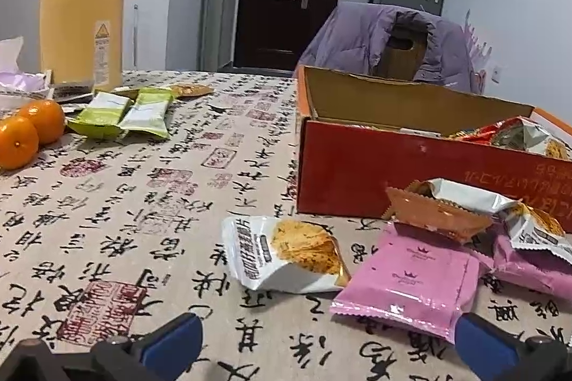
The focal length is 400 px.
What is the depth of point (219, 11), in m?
3.678
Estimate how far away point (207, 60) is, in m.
3.582
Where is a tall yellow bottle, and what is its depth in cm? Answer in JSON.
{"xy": [81, 8], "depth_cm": 41.9}
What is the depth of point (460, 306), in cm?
18.4
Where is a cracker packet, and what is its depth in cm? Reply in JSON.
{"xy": [281, 254], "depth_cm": 21.2}
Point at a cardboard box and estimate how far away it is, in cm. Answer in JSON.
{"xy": [370, 134], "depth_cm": 25.6}
